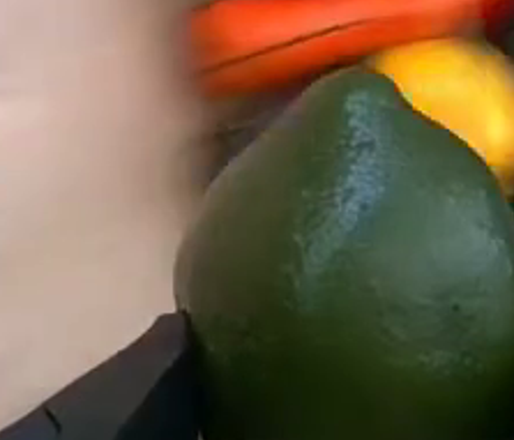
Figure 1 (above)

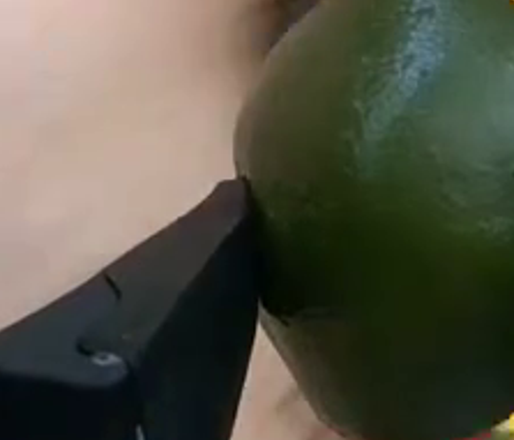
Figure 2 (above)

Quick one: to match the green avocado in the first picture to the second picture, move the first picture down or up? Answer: up
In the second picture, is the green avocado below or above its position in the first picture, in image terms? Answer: above
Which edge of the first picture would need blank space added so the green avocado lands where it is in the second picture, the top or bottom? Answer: bottom
